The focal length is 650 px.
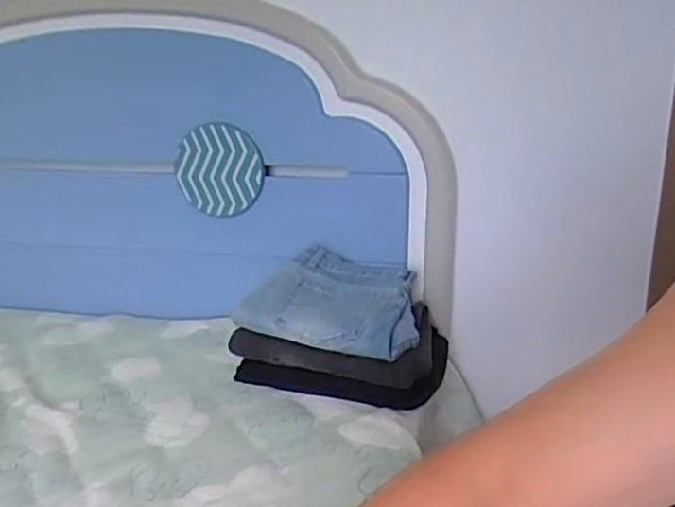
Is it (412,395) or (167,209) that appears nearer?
(412,395)

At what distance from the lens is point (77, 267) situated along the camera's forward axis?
1.438 m

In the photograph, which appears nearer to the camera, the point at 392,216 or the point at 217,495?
the point at 217,495

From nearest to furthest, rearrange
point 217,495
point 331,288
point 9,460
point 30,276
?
point 217,495
point 9,460
point 331,288
point 30,276

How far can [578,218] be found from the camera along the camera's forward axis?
1612 millimetres

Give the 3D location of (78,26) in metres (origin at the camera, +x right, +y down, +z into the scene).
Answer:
(-0.504, -0.444, 1.264)

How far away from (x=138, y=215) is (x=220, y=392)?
0.472m

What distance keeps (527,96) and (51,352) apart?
1078mm

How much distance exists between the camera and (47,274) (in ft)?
4.776

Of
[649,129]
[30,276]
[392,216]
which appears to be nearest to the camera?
[392,216]

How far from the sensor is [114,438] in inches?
35.84

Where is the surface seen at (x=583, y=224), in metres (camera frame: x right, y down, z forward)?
(0.618, -0.072, 1.626)

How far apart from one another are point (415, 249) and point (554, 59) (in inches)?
20.02

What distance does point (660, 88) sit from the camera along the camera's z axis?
1.597 metres

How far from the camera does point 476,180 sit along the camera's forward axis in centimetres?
139.2

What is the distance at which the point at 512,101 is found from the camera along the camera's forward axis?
1351 mm

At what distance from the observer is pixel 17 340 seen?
1243 mm

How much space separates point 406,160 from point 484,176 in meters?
0.248

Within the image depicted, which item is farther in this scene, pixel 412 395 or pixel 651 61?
pixel 651 61

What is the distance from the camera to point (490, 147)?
1378mm

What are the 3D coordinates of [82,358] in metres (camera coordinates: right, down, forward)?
(-0.456, 0.189, 1.159)

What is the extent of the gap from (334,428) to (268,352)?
17.8 cm

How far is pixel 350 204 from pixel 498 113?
36.8cm
